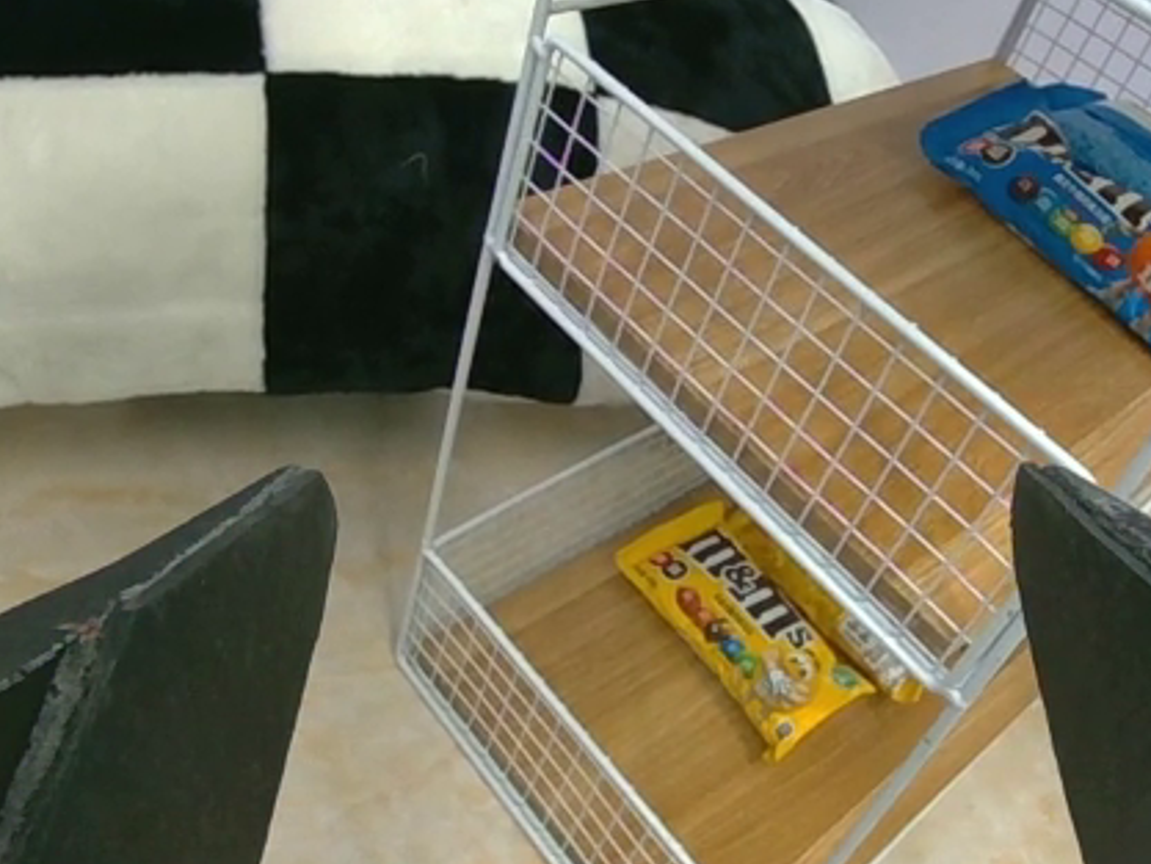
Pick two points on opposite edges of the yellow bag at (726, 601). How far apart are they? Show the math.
Physical size ≈ 12.2 cm
Endpoints: (666, 521), (818, 724)
Apparent size = sqrt((818 - 666)^2 + (724 - 521)^2) = 254 px
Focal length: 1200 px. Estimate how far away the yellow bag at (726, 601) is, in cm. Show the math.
Distance from the camera = focal length * physical size / apparent size = 1200 * 12.2 / 254 = 57.6 cm
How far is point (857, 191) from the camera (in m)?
0.439
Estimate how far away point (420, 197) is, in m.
0.531
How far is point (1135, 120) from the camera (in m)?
0.496
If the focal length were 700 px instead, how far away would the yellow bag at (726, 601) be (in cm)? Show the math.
Distance from the camera = focal length * physical size / apparent size = 700 * 12.2 / 254 = 33.6 cm
